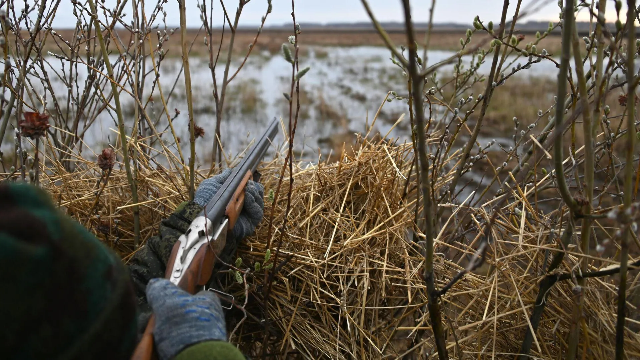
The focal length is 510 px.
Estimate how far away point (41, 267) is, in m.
0.53
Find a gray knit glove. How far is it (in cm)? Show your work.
Location: (246, 214)
Edges: (218, 174), (247, 236)
Span in pixels = sqrt((247 - 218)**2 + (236 - 174)**2) = 68 px
Physical span ~ 13.0 cm
Distance from the camera = focal length * physical span / span in pixels = 510 * 13.0 / 68 = 97.5 cm
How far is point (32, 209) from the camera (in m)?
0.55
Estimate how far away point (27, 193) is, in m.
0.55
